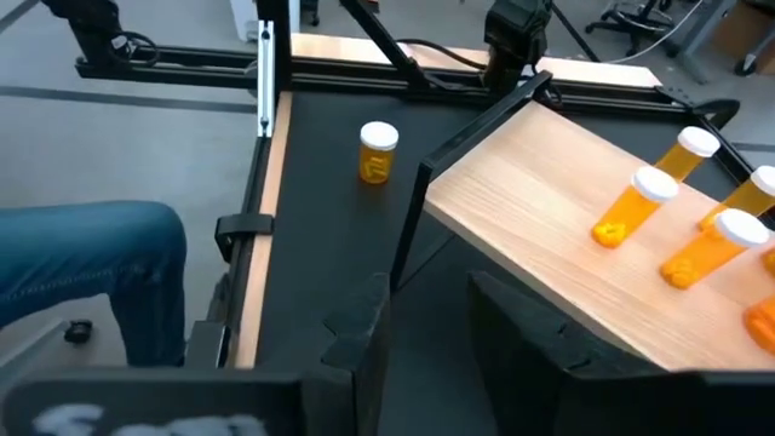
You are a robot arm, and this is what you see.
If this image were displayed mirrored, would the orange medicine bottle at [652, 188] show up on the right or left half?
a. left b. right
a
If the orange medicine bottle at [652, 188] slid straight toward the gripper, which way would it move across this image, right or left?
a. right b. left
b
